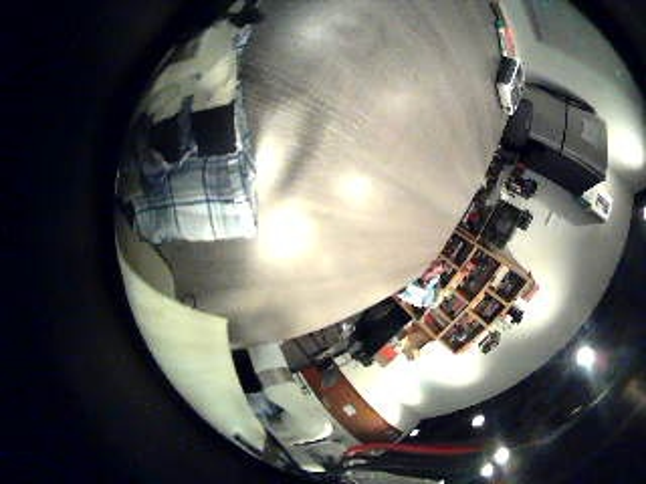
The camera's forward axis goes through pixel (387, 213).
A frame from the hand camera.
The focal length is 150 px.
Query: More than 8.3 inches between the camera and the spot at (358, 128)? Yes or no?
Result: No
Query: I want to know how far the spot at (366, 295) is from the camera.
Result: 13.1 inches
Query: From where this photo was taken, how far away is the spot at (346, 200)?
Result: 6.7 inches
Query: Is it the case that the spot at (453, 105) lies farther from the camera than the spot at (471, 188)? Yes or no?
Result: No
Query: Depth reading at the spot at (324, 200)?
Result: 6.0 inches
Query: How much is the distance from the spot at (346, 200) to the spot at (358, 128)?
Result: 3.2 inches
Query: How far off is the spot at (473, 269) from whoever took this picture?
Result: 66.8 inches
